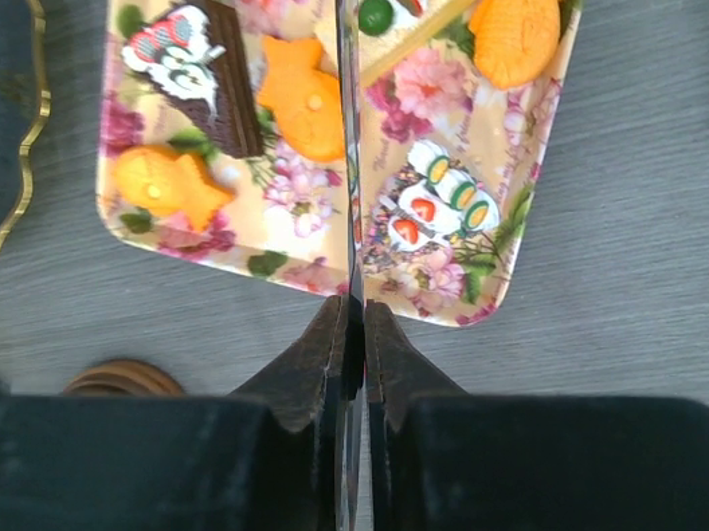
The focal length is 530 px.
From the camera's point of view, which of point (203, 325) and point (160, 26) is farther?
point (203, 325)

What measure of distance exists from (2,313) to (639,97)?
0.370m

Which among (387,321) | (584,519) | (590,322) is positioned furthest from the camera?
(590,322)

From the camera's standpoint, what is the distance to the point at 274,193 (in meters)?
0.262

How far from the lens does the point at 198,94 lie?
225 mm

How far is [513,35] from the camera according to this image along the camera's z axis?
20.4 centimetres

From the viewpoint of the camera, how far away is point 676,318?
0.762 feet

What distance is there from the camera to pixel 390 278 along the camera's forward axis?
0.258 metres

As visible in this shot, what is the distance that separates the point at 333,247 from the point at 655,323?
0.154 meters

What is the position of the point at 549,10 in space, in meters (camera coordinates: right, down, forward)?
(0.076, -0.100, 0.199)

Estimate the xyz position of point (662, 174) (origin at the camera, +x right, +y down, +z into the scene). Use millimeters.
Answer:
(133, -39, 221)

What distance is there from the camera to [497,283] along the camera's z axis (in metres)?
0.234

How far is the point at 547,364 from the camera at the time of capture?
0.251 meters

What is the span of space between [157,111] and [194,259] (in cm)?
7.9

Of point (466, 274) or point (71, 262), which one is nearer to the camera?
point (466, 274)

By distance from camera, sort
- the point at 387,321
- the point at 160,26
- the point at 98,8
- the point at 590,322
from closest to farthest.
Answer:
the point at 387,321, the point at 160,26, the point at 590,322, the point at 98,8

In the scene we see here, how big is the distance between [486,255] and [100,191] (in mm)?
198

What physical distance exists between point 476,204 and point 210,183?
0.133 metres

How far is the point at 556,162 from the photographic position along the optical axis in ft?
0.757

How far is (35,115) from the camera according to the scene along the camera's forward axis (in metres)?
0.248

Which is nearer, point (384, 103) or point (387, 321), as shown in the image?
point (387, 321)

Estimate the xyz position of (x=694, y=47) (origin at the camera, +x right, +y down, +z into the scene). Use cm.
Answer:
(14.0, -9.0, 20.8)

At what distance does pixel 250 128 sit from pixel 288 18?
0.054 m
